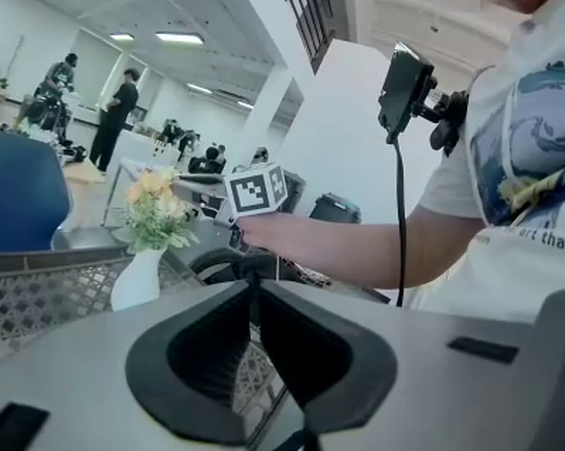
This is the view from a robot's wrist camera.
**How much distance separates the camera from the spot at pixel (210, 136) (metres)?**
5.94

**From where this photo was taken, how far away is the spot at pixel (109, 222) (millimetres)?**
1848

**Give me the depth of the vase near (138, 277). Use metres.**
0.38

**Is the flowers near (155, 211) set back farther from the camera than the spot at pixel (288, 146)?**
Nope

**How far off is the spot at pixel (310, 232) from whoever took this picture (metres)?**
0.35

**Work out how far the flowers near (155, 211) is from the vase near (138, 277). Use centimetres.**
15

